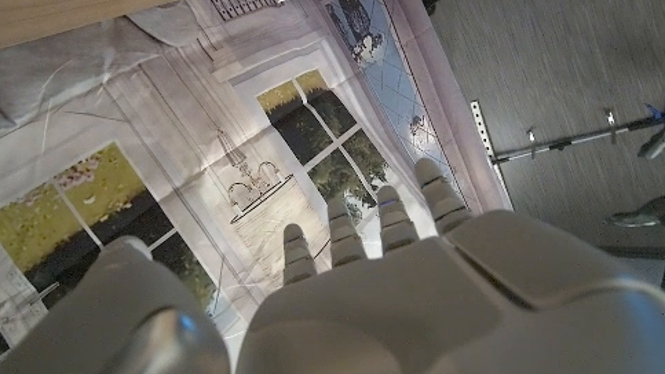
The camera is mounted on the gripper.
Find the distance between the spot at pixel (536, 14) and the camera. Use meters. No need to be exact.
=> 1.4 m.
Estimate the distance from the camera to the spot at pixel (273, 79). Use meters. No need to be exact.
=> 0.5 m.
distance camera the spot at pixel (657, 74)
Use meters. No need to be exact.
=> 1.3 m.
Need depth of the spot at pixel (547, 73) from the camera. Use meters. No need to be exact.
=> 1.5 m.
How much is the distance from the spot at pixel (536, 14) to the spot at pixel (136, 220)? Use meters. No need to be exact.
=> 1.7 m.
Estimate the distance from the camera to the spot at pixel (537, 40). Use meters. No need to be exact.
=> 1.4 m.
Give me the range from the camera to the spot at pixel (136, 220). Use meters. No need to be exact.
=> 0.3 m.
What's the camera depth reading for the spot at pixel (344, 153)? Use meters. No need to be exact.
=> 0.5 m.
